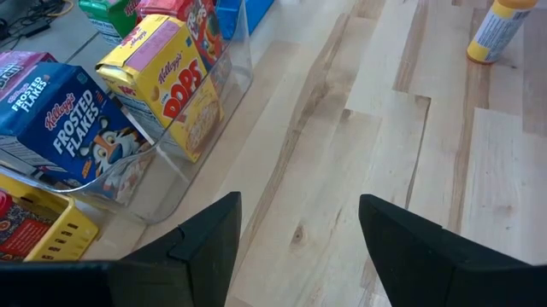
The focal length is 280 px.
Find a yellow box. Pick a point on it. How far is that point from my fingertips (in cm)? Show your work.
Where the fingertips would meet: at (301, 204), depth ≈ 11.0 cm
Yellow box: at (152, 72), depth ≈ 21.1 cm
Forward = object depth - fingertip depth = 21.1 - 11.0 = 10.1 cm
Right of the fingertips ≈ -10.5 cm
Down from the fingertips ≈ -8.3 cm
Distance = sqrt(forward^2 + right^2 + down^2) = sqrt(10.1^2 + (-10.5)^2 + (-8.3)^2) = 16.8 cm
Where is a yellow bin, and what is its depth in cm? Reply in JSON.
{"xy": [67, 239], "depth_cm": 23.8}
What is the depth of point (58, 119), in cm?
20.4
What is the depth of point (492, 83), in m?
0.31
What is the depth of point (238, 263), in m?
0.24
